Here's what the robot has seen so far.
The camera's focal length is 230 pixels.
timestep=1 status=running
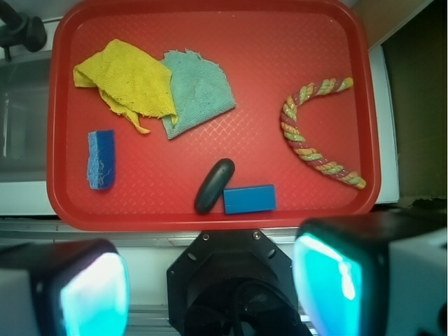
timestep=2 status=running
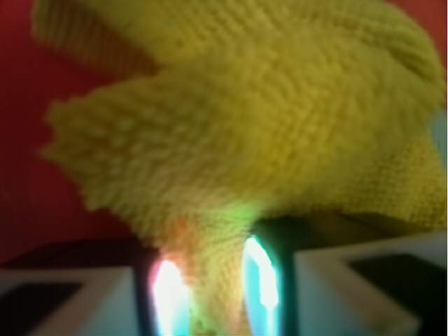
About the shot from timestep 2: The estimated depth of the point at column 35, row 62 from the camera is 0.058 meters.
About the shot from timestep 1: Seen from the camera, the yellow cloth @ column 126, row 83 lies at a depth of 0.263 meters.
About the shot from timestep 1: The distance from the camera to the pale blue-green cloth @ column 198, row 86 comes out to 0.276 meters.
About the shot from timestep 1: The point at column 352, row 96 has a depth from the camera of 0.286 meters.
